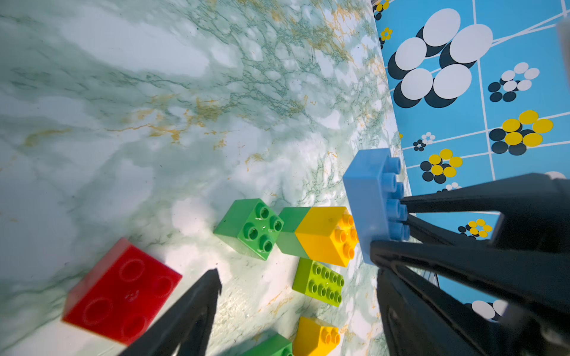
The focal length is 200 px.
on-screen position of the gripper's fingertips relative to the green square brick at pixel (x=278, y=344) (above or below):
Above.
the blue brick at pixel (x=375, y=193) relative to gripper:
Right by 4.0 centimeters / up by 3.3 centimeters / forward by 2.0 centimeters.
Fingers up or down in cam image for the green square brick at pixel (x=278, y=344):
Down.
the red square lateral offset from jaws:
Left by 8.1 centimeters.
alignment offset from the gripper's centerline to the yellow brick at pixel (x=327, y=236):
Right by 2.5 centimeters / down by 2.1 centimeters.
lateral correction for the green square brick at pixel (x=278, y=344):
Left.
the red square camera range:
9.1 centimeters.
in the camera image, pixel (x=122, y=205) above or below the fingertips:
Above.
